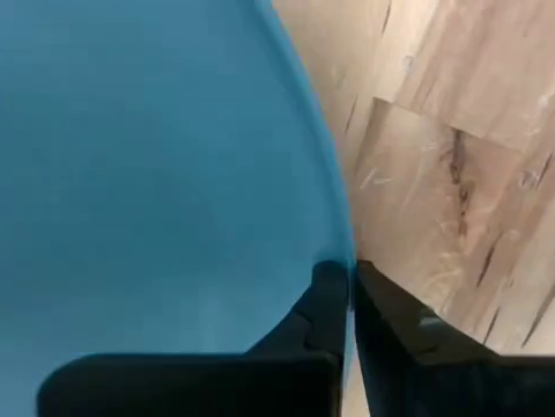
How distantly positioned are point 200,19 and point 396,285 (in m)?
0.076

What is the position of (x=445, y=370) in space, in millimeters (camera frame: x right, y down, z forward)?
(22, 21, 47)

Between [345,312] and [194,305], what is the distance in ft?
0.182

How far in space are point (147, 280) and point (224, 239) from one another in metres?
0.027

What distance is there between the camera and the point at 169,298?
0.112 meters

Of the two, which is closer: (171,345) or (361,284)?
(361,284)

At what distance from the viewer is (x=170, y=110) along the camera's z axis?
0.094 meters

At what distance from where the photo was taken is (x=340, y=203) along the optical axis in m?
0.095

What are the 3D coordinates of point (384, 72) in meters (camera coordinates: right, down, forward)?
(0.024, -0.030, 0.081)

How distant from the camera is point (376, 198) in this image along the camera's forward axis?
0.093 m

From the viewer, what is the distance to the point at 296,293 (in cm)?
10.8

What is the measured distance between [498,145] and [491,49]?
0.072ft

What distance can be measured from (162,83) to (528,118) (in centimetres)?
8.7

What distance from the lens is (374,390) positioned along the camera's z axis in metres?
0.078

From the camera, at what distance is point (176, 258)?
10.8 centimetres

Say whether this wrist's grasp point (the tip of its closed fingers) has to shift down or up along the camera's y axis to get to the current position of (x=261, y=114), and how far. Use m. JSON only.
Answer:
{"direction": "up", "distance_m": 0.042}

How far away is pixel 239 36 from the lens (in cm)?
8.7

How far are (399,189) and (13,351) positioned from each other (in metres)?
0.127

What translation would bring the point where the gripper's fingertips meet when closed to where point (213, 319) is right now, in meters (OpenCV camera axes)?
(-0.039, 0.014, 0.006)

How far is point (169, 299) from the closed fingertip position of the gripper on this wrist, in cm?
5.3

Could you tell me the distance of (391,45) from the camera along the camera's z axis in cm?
7.9

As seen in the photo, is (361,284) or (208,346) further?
(208,346)

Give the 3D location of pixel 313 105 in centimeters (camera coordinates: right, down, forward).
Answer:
(0.9, -2.4, 8.7)

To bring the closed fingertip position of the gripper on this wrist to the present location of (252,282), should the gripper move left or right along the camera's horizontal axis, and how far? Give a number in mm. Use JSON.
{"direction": "left", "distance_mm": 27}
